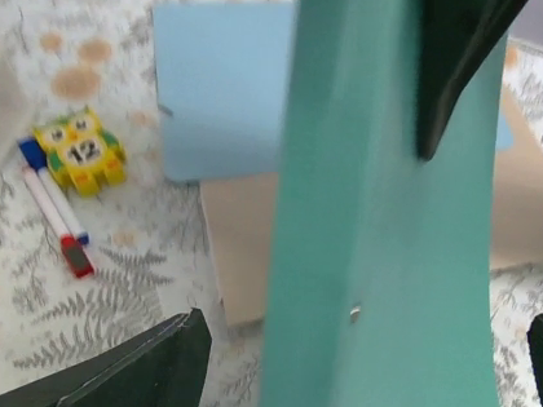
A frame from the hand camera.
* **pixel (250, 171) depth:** 47 centimetres
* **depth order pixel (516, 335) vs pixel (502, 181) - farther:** pixel (502, 181)
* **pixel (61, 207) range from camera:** 45 centimetres
